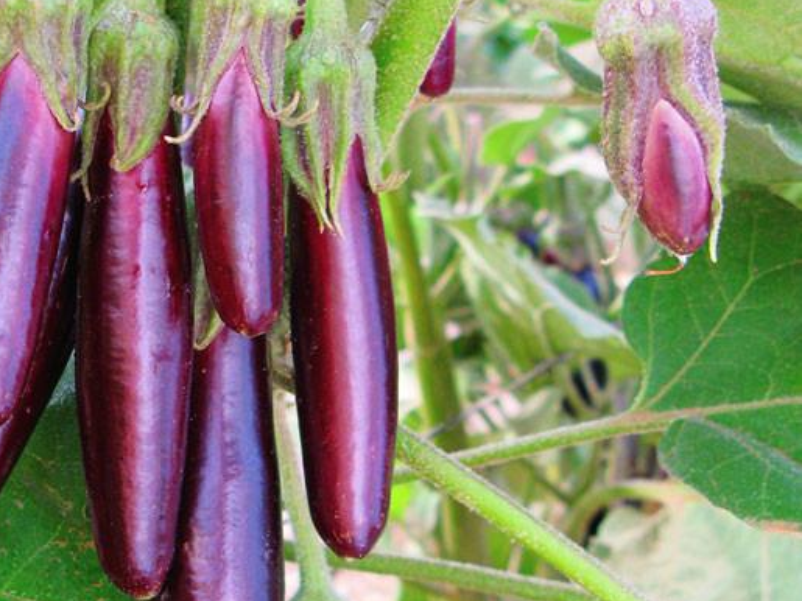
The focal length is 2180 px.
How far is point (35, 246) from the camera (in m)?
0.485
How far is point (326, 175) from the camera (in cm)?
49.6
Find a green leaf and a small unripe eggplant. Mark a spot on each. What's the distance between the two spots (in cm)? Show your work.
Green leaf: at (42, 575), depth ~ 57.3 cm
Small unripe eggplant: at (133, 360), depth ~ 49.1 cm
Offset across the image ~ 6.6 cm
Depth offset = 57.3 - 49.1 = 8.2 cm
Straight-line distance = sqrt(offset across the image**2 + depth offset**2) = sqrt(6.6**2 + 8.2**2) = 10.5 cm
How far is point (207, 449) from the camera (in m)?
0.511
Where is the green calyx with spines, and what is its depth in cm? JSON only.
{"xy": [327, 41], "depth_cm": 50.2}
